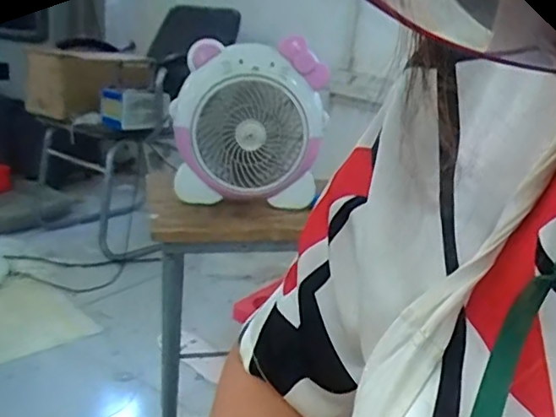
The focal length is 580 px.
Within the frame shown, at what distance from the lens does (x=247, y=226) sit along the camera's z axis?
95.6cm

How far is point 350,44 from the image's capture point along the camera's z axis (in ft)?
7.398

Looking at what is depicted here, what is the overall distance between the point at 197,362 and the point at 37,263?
2.932 ft

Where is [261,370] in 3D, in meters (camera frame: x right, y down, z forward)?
(-0.011, 0.104, 0.370)

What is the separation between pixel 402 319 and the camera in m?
0.249

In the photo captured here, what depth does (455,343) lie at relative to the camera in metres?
0.232

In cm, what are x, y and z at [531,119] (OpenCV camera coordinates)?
(9.7, -3.4, 22.2)

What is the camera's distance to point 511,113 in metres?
0.231

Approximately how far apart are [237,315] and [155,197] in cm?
50.8

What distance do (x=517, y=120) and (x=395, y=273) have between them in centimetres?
8.4

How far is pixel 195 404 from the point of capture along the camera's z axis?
134.2 cm

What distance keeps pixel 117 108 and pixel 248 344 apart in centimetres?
185.0

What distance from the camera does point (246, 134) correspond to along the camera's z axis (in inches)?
37.44

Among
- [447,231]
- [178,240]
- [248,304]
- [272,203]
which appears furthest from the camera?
[248,304]

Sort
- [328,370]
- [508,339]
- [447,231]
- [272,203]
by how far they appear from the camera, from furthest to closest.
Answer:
[272,203], [328,370], [447,231], [508,339]

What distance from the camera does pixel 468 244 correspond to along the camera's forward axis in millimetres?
232

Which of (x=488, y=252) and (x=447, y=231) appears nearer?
(x=488, y=252)

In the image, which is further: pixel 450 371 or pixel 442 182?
pixel 442 182

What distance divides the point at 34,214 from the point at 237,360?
214.9cm

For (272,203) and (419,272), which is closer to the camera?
(419,272)

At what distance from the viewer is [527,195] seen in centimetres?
21.4

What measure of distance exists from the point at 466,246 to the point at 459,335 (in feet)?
0.118

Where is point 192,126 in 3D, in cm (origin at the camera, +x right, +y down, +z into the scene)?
(-14.1, -13.6, 95.2)
